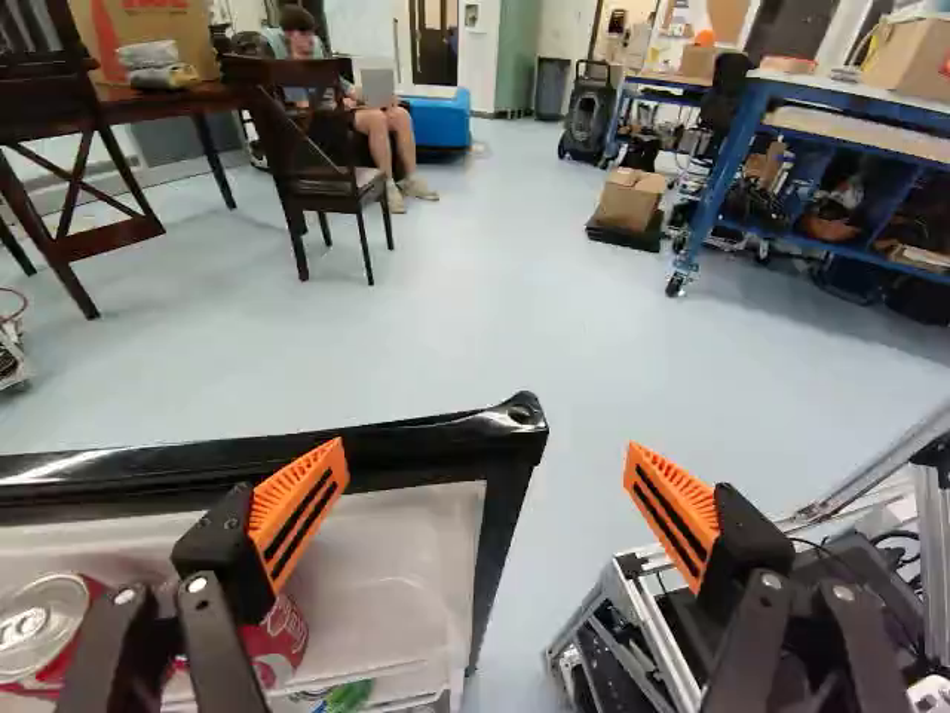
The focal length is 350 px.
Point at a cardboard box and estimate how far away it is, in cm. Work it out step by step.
Location: (631, 193)
Edge pixels: (603, 189), (655, 208)
Apparent size = √((655 − 603)² + (208 − 189)²) = 55 px
True size ≈ 36.5 cm
Distance from the camera = focal length × true size ÷ apparent size = 350 × 36.5 ÷ 55 = 232.3 cm
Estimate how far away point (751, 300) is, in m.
1.972
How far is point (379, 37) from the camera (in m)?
5.363
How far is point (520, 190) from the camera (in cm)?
316.4
